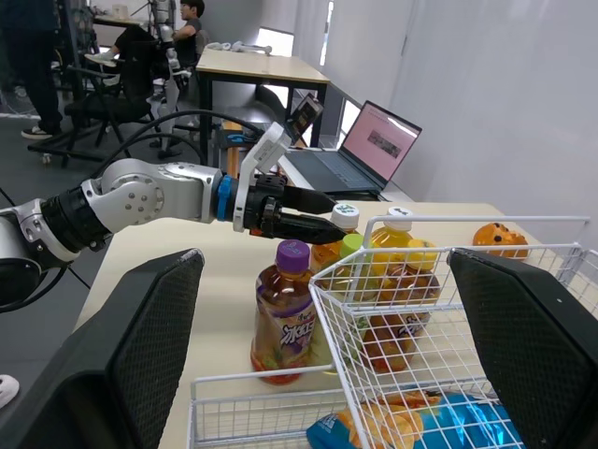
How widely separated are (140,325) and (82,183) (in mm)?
343

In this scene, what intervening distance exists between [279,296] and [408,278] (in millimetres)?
124

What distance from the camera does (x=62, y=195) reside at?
0.34 metres

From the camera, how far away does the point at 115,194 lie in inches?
13.14

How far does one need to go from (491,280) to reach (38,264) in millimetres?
381

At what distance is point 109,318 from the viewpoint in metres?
0.06

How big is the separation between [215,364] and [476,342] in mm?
348

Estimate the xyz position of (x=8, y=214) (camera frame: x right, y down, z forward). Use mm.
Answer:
(-271, -11, 335)

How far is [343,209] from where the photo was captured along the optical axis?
37.9cm

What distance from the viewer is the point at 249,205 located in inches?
14.25

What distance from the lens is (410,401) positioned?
0.28 metres

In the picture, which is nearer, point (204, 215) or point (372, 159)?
point (204, 215)

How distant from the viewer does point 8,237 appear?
1.051 ft

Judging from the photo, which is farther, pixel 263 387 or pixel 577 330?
pixel 263 387

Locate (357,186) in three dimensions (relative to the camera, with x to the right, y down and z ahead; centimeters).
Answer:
(17.2, -12.0, 110.7)

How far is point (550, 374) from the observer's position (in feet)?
0.21

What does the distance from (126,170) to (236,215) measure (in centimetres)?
11.1

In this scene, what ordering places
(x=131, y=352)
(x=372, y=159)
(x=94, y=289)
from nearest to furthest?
(x=131, y=352), (x=94, y=289), (x=372, y=159)

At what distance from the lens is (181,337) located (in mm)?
84

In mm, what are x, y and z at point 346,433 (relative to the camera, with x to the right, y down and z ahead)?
(35, 158, 277)

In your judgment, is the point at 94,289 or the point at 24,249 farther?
the point at 94,289

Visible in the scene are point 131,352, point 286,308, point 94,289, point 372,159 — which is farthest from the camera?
point 372,159
